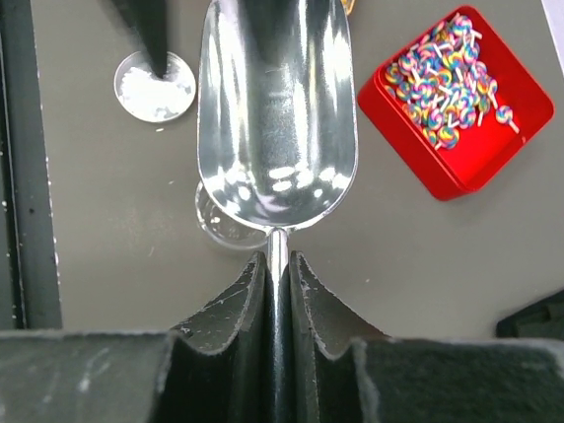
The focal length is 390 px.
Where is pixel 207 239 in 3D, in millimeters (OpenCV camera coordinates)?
(-81, 30, 424)

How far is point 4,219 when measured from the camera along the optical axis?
1.269 ft

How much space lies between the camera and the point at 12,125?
0.410 meters

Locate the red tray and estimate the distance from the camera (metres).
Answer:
[399,140], 0.468 metres

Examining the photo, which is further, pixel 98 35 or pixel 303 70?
pixel 98 35

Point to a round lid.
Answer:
(155, 86)

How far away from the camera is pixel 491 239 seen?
19.37 inches

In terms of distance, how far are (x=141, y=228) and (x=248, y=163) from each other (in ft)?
1.041

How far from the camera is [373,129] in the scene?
487 millimetres

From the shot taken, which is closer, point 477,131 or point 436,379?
point 436,379

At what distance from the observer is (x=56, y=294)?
390mm

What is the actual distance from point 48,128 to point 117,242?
0.143 metres

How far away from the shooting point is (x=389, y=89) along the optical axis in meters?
0.492

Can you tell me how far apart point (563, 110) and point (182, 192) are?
0.552m

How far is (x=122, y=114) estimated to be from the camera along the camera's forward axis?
0.431 m

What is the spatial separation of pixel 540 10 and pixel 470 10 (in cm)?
19.3

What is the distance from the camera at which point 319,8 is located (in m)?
0.140

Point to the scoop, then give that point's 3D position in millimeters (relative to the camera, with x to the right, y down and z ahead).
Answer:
[277,101], at (-1, -38, 133)

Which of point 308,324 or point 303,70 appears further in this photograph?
point 303,70

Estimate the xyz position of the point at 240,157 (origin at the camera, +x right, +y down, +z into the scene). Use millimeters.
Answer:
(-14, -18, 131)
